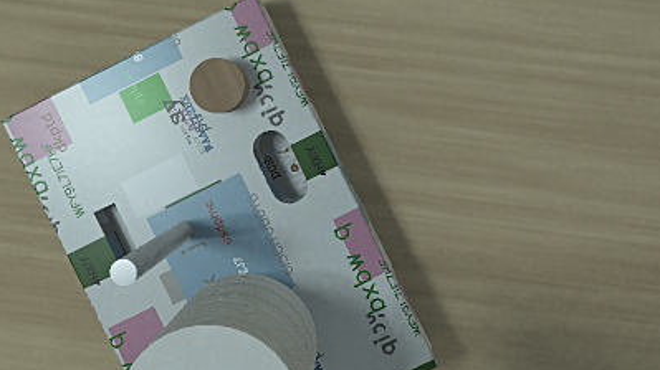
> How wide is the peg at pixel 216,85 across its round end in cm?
1.4
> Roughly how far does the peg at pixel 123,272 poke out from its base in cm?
6.3
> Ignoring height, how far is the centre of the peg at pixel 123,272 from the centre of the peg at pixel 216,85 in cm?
3.9
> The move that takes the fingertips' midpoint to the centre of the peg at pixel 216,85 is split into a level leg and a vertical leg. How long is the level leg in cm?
5.8
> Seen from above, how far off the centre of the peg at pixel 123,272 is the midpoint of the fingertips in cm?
3.2
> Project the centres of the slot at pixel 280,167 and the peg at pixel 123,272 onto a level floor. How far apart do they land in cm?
3.0
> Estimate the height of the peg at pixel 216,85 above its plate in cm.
1.0
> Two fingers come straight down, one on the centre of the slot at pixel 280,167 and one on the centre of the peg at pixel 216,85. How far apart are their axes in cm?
2.6
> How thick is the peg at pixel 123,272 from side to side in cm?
0.5
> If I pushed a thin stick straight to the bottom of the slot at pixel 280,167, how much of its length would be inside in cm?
1.4
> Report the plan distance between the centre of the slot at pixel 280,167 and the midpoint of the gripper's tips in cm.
3.4
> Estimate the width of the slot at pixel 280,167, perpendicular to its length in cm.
1.0
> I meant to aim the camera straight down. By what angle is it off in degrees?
5
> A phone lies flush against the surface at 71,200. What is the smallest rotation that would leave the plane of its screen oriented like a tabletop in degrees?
0
